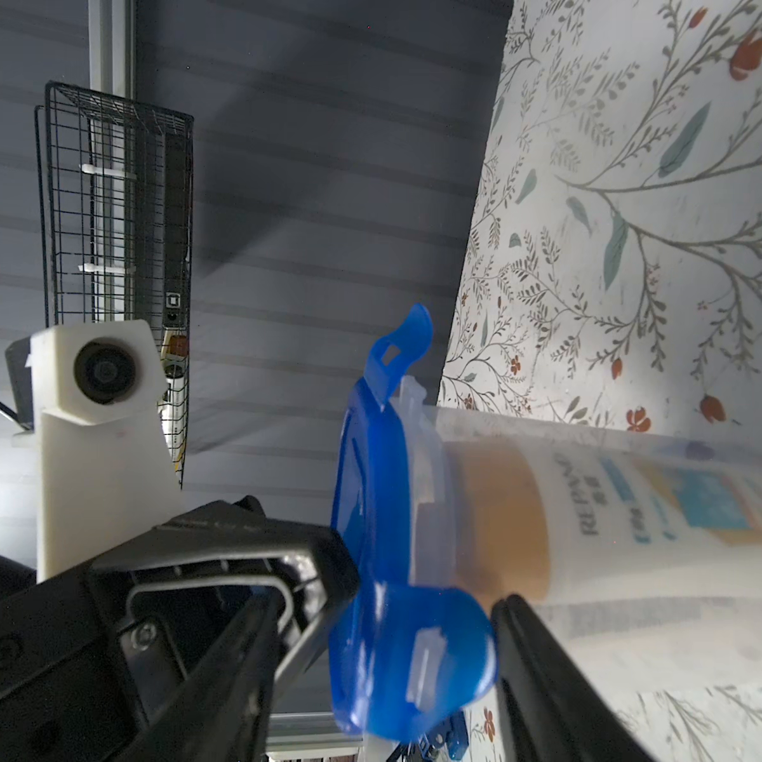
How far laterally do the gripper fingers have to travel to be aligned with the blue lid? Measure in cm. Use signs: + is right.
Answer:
0.4
